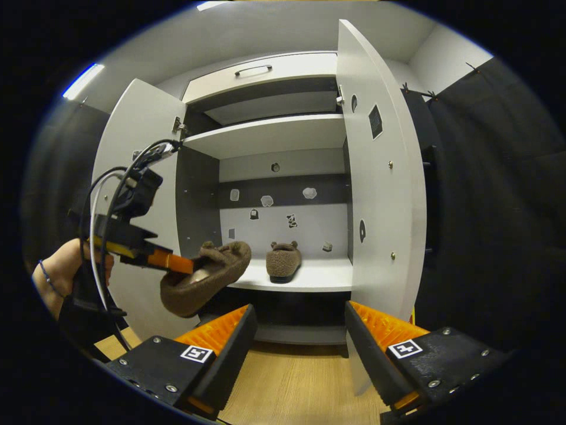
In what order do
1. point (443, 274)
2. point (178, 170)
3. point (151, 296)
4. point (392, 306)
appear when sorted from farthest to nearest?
point (443, 274) → point (178, 170) → point (151, 296) → point (392, 306)

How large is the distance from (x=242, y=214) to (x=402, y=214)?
0.67 metres

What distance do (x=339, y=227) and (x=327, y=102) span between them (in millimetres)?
547

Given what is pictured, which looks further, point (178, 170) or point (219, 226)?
point (219, 226)

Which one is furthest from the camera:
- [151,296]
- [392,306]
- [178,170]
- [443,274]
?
[443,274]

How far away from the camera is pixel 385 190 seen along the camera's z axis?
0.19 meters

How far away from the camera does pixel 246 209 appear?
0.75 metres

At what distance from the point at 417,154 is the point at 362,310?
15.8 centimetres

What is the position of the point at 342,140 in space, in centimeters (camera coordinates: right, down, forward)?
(20.5, -28.9, 59.1)

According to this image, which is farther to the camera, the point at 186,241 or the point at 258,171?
the point at 258,171

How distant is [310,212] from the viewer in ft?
2.30

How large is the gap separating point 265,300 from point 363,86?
0.79m

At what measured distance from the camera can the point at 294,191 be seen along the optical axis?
71.3cm

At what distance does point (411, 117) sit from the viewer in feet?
0.40

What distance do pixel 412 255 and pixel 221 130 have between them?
56.6cm

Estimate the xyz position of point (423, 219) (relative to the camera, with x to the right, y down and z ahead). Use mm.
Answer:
(117, 6, 125)

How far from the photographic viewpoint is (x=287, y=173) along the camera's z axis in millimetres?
718

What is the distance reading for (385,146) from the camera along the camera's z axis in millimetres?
168

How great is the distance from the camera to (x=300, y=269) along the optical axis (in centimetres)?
55.4

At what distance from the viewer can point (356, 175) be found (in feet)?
1.10

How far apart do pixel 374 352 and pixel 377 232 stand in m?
0.18

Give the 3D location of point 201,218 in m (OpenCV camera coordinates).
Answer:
(-0.298, 0.022, 0.645)

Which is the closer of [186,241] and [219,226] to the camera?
[186,241]
